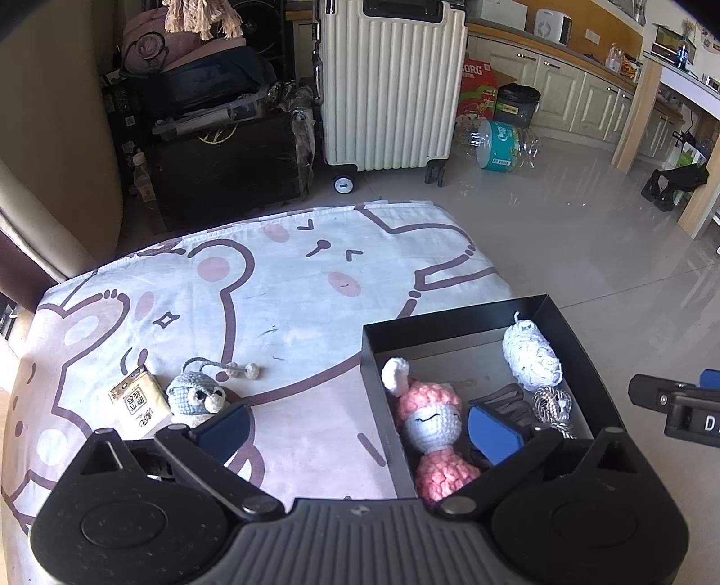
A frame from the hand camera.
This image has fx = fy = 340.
how far away is point (610, 349) from the camera in this shot
In centimeters, please. Number only. Answer: 56.1
how far away is point (437, 136) from the camera in this shot
In centimeters, please. Number only. Answer: 76.6
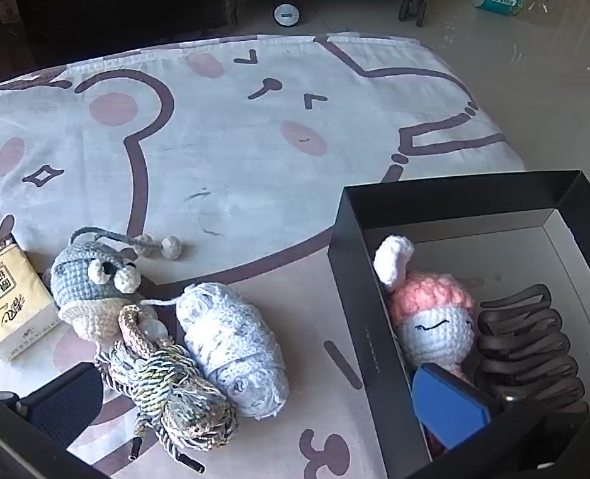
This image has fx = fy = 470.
how far away is point (454, 369) from the camera in this shot
In centimeters, please. Number only. Answer: 23.4
how far away is point (219, 352) from the camera in this shot
In centimeters, please. Number only. Answer: 23.6
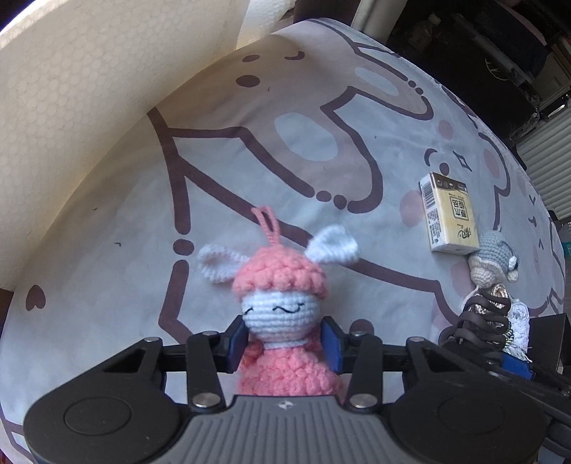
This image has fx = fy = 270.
how far away is point (101, 110) from the camera in this shot
In centimeters, please. Number only. Answer: 14.3
how far away is point (378, 238) from the camera in this shot
In centimeters, please. Number only. Answer: 21.2
